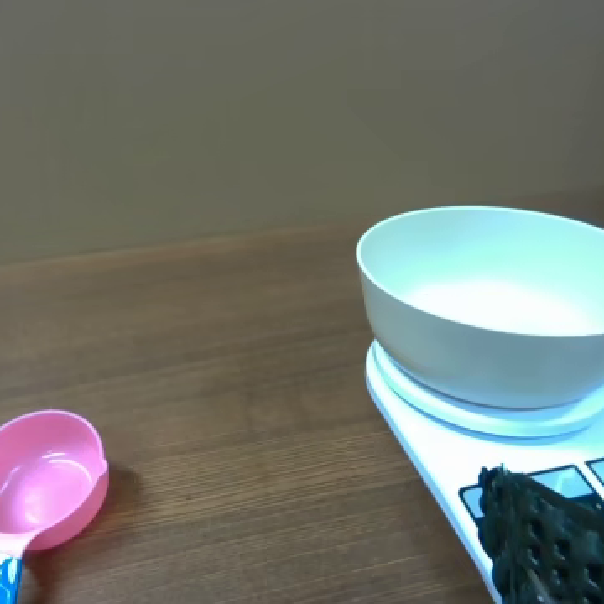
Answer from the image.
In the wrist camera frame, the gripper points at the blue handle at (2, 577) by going down.
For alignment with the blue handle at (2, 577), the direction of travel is left.
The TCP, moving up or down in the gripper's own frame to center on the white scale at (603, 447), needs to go 126 mm down.
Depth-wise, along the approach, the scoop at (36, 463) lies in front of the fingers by 171 mm.
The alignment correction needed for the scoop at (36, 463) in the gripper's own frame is 119 mm to the left and 150 mm down.
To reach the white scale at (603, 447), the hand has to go right.
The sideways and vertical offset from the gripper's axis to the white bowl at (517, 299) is 192 mm to the right and 91 mm down.
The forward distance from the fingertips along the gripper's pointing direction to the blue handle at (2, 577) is 92 mm.
